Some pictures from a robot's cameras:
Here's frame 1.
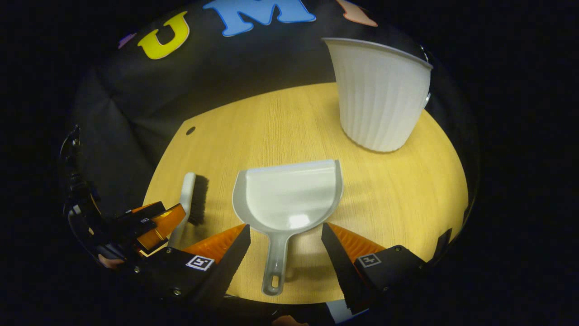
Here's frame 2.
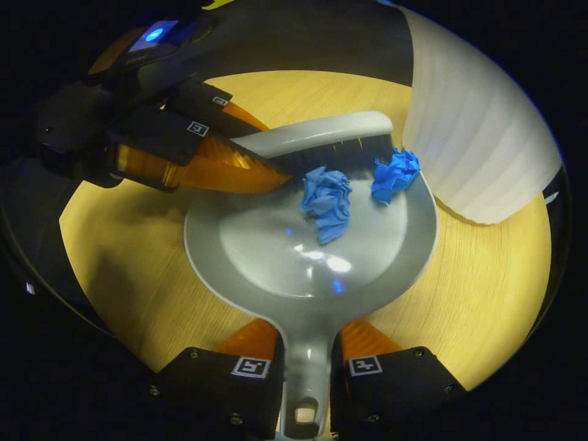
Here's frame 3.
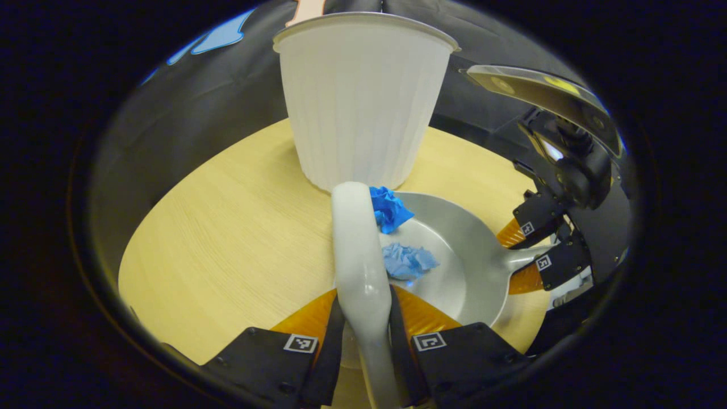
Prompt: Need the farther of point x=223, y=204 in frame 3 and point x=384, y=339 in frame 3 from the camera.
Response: Point x=223, y=204 in frame 3, by depth.

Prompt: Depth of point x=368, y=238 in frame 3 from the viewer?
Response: Somewhere near 5.5 in.

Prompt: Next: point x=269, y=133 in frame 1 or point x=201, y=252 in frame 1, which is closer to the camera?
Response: It's point x=201, y=252 in frame 1.

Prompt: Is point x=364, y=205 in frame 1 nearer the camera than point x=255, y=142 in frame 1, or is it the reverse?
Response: That would be point x=364, y=205 in frame 1.

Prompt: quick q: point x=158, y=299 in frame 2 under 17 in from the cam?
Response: Yes.

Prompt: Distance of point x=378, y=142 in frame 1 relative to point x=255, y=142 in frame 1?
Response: Around 11.8 in, point to point.

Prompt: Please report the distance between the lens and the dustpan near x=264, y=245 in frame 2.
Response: Roughly 6.8 in from the viewpoint.

